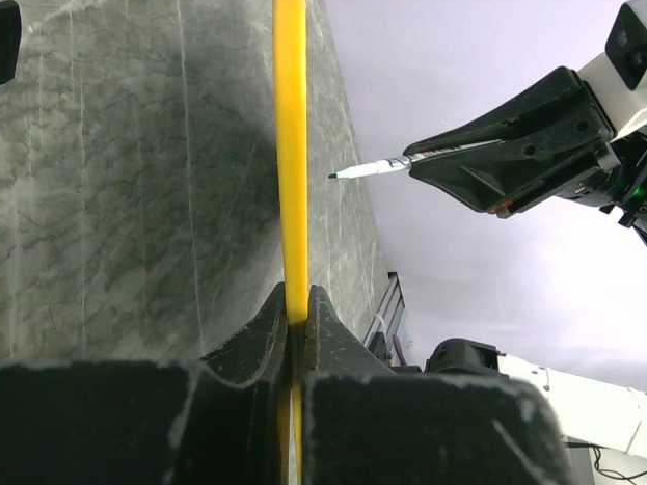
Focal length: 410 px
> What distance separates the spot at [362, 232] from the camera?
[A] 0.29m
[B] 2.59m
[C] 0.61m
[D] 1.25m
[C] 0.61m
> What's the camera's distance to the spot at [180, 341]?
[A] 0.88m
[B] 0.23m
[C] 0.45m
[B] 0.23m
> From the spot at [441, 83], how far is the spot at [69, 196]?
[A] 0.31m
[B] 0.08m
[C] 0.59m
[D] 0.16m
[C] 0.59m
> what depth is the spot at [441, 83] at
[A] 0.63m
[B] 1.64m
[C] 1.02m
[A] 0.63m
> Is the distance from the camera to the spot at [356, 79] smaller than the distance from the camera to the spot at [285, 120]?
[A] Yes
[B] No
[B] No
